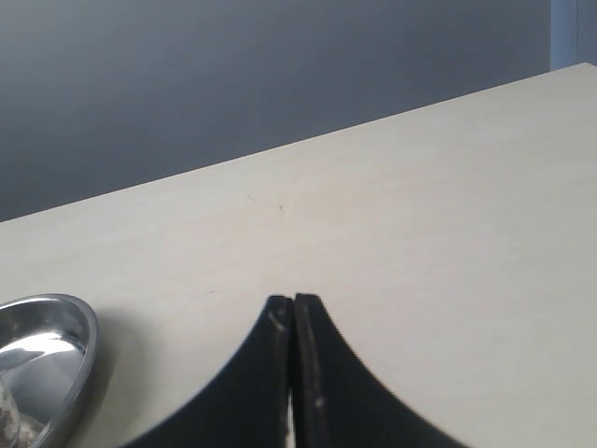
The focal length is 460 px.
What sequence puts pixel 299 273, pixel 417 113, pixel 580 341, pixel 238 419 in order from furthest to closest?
pixel 417 113 > pixel 299 273 > pixel 580 341 > pixel 238 419

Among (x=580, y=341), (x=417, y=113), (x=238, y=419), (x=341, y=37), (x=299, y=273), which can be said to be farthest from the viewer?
(x=341, y=37)

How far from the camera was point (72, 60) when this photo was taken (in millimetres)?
805

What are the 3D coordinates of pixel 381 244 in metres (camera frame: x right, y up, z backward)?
(0.073, -0.034, -0.402)

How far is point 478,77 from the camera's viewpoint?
0.879m

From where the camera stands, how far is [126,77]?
837 mm

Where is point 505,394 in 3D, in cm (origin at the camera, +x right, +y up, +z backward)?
(11.9, -10.8, -26.6)

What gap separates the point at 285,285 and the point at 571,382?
0.696ft

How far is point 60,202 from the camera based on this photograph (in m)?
0.998

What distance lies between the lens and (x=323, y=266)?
40.0 centimetres

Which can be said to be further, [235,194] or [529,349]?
[235,194]

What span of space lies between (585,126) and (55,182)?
3.069 feet

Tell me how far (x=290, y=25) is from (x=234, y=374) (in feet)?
2.664

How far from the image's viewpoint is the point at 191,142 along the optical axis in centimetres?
94.2

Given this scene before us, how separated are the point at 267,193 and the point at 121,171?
1.807 ft

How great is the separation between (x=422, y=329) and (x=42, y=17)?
30.30 inches

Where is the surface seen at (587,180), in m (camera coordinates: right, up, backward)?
(0.249, 0.021, -0.399)

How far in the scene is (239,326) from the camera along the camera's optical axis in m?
0.368

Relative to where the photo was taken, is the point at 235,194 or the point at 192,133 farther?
the point at 192,133

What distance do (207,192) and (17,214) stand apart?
654 millimetres

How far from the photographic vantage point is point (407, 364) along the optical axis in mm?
298

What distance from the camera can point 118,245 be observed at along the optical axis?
20.93 inches

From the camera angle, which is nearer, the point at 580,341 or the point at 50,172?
the point at 580,341
